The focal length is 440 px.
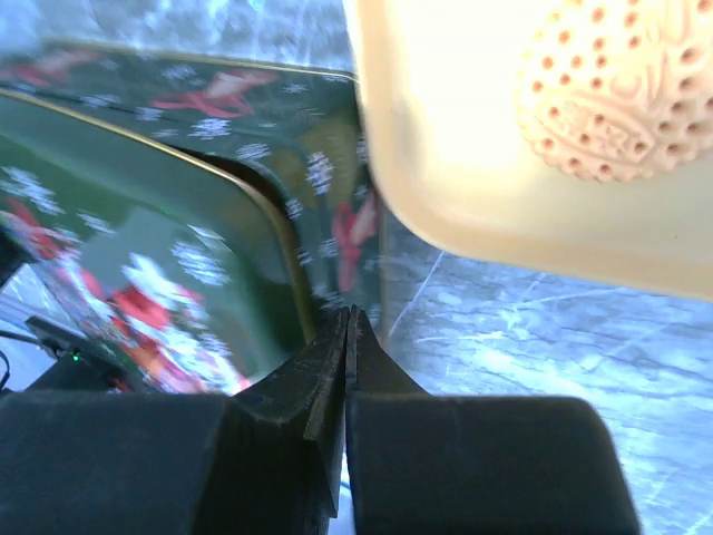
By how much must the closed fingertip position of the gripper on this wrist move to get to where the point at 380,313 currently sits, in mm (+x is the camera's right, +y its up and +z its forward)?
(12, -4, 50)

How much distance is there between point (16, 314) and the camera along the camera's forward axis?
1.760 feet

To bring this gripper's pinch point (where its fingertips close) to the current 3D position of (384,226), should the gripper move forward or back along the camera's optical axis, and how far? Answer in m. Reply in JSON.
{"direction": "forward", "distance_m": 0.025}

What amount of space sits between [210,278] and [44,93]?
0.289 ft

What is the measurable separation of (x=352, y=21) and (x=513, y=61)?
4.4cm

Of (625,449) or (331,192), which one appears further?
(625,449)

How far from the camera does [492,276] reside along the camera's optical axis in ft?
0.55

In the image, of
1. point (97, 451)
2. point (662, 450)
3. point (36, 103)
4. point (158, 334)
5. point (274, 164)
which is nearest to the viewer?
point (97, 451)

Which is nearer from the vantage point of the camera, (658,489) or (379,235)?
(379,235)

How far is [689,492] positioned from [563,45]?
0.21m

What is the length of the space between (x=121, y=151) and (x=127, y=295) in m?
0.07

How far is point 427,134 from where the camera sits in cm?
13.7

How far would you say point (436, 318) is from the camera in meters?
0.20

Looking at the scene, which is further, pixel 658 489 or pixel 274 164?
pixel 658 489

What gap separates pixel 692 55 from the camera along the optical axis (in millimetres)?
97

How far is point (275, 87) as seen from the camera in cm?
13.4

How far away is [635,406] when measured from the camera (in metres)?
0.18

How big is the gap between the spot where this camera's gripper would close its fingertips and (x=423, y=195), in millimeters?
50

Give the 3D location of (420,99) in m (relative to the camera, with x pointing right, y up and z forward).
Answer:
(0.016, 0.049, 0.130)

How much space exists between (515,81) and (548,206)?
4.0 cm

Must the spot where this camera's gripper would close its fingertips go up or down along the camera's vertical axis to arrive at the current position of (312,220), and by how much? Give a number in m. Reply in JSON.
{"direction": "up", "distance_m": 0.030}

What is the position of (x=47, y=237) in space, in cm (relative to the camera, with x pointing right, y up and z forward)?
(-12.1, 1.0, 16.4)

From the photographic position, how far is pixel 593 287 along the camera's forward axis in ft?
0.50

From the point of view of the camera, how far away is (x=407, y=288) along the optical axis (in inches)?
7.61

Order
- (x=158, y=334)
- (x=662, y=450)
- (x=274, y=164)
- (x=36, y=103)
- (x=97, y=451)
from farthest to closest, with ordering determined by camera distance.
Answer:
(x=662, y=450) → (x=158, y=334) → (x=36, y=103) → (x=274, y=164) → (x=97, y=451)

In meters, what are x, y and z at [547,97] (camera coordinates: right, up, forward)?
(0.049, 0.045, 0.116)

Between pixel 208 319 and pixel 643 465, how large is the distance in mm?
205
